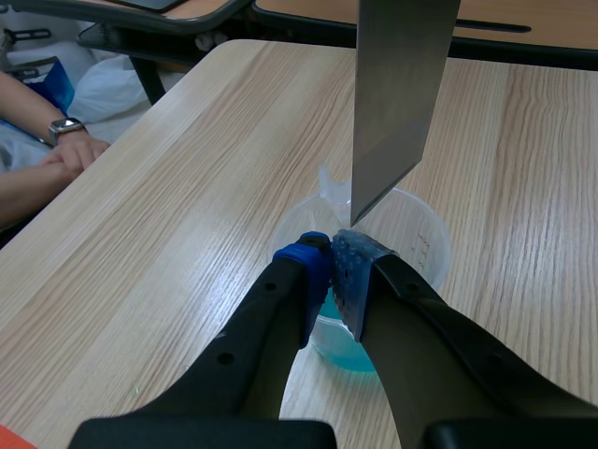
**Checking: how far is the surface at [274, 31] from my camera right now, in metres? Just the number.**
0.658

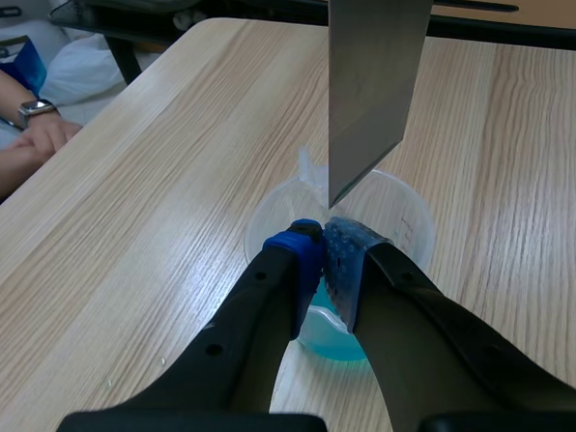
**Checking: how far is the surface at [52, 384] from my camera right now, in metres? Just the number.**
0.247

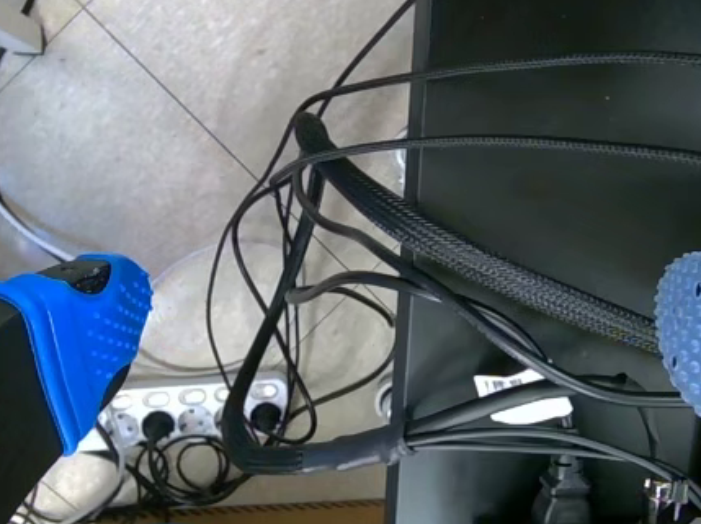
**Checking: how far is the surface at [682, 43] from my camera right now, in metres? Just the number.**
0.284

